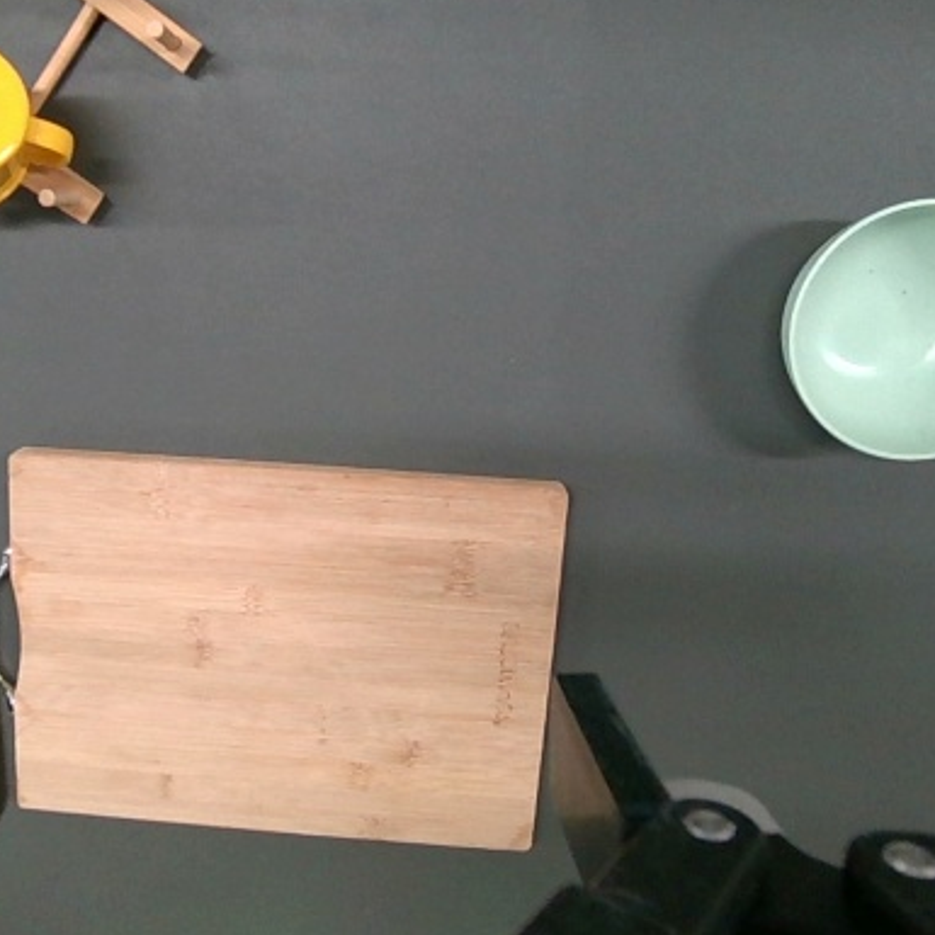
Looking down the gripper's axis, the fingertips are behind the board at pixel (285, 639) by 40cm.
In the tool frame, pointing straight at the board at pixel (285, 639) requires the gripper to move down.
